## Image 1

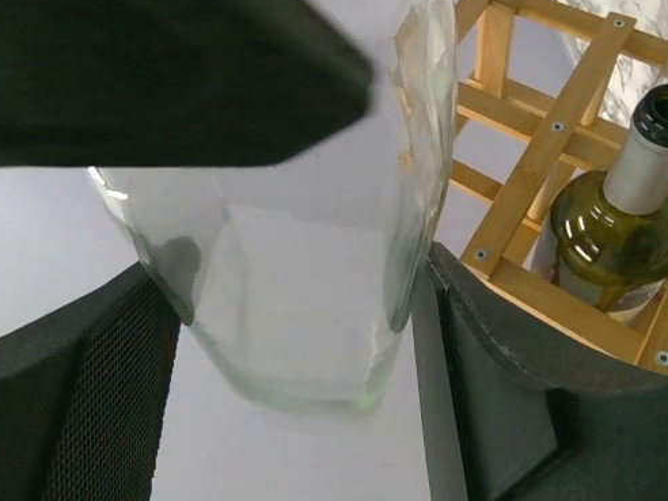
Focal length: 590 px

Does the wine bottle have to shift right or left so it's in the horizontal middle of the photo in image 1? left
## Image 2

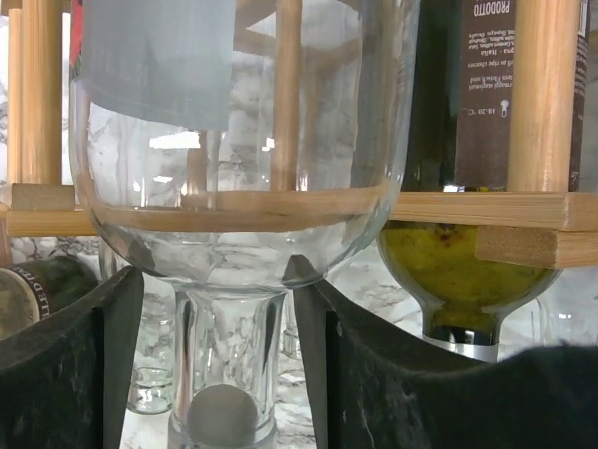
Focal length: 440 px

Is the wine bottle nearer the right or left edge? right
